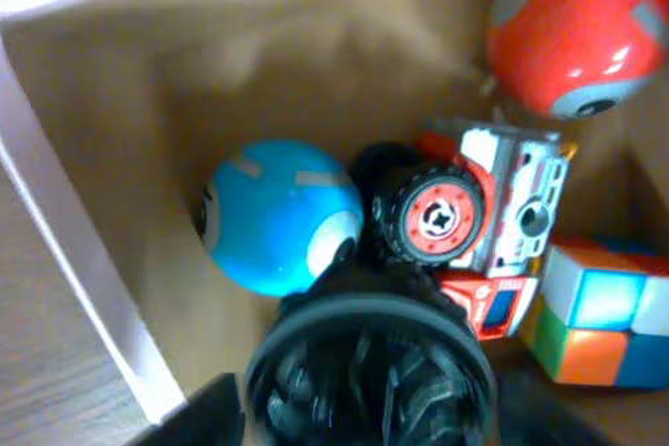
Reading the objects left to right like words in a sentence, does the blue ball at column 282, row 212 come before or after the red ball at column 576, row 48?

before

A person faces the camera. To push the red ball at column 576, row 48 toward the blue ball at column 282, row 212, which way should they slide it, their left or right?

right

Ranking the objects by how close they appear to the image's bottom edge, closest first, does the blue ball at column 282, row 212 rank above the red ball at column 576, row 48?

yes

